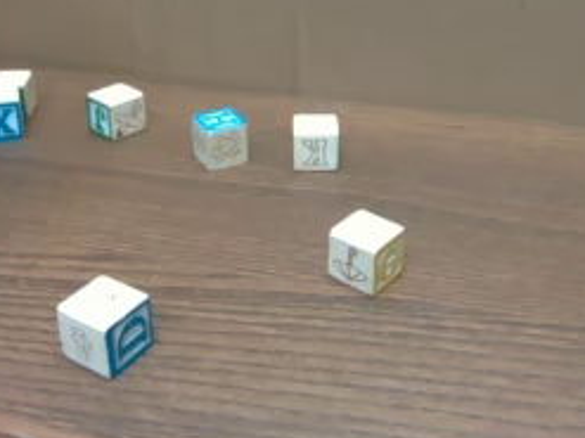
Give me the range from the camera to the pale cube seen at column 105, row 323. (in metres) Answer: The depth is 0.339 metres.
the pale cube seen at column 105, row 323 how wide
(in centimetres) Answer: roughly 4.5 centimetres
